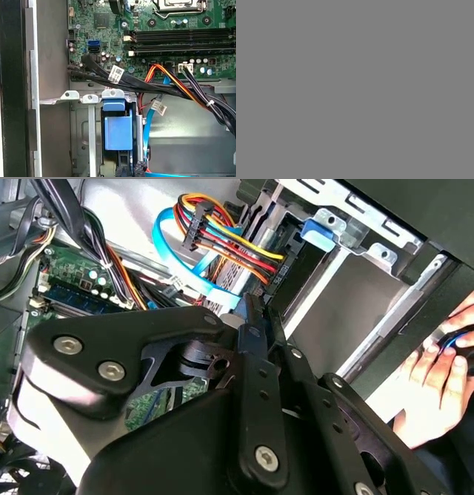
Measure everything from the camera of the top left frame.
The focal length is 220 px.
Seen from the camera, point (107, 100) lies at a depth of seventeen centimetres.
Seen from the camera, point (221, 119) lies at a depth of twenty-four centimetres.
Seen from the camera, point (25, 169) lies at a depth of sixteen centimetres.
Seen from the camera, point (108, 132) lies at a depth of seventeen centimetres.
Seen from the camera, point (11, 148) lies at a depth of sixteen centimetres.
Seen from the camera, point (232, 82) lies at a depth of thirty centimetres.
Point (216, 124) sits thirty-one centimetres from the camera.
